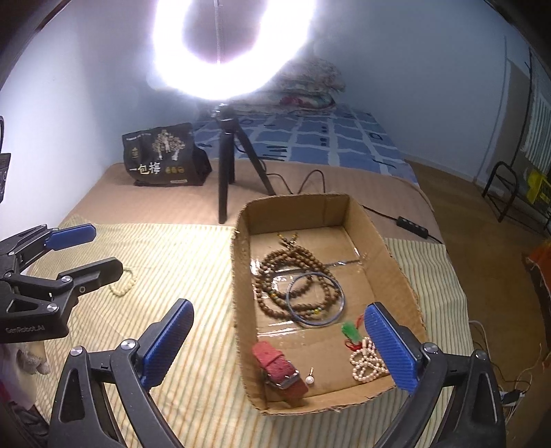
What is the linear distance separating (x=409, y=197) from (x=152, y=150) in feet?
2.046

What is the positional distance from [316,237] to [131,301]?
0.298m

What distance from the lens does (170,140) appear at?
38.6cm

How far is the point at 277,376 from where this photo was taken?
14.1 cm

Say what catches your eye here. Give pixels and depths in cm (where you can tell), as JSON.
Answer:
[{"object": "pearl earring", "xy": [310, 379], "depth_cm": 18.2}, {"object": "pale bead bracelet", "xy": [122, 284]}, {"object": "red watch", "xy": [279, 367], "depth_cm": 14.6}, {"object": "pearl strand", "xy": [367, 362]}, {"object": "blue bangle", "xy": [315, 298]}, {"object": "black tripod", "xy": [226, 162], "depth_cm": 32.9}]

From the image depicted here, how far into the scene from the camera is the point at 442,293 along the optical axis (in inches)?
9.49

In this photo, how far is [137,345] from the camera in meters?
0.065

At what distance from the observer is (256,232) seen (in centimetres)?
32.7

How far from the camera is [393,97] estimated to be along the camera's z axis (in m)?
1.080

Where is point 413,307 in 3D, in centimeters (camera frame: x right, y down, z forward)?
(14.2, 7.1, 18.1)

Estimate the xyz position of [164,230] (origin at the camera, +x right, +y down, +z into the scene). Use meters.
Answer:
(-0.205, -0.017, 0.347)

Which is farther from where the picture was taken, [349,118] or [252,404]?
[349,118]

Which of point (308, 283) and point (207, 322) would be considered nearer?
point (207, 322)

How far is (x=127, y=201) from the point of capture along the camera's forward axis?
0.428 metres

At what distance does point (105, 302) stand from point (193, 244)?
7.24 inches

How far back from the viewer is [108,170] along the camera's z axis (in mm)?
542

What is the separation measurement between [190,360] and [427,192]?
4.731ft

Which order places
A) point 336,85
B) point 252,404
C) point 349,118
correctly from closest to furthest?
point 252,404
point 336,85
point 349,118
